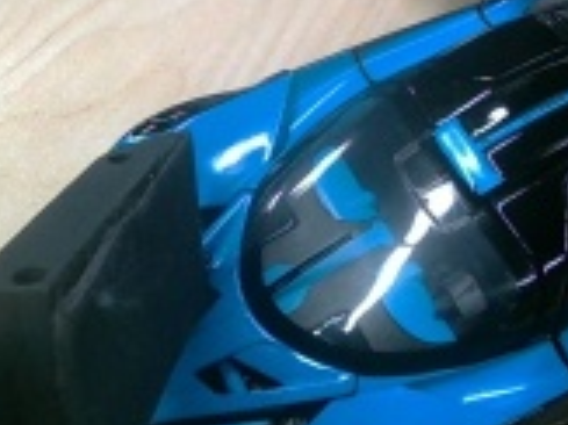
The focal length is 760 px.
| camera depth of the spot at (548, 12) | 0.110m |
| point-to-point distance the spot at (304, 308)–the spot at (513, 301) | 0.027m |
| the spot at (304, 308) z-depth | 0.100m |
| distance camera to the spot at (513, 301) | 0.095m |
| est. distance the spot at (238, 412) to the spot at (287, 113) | 0.043m |
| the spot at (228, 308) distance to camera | 0.100m |
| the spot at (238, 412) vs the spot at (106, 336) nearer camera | the spot at (106, 336) |
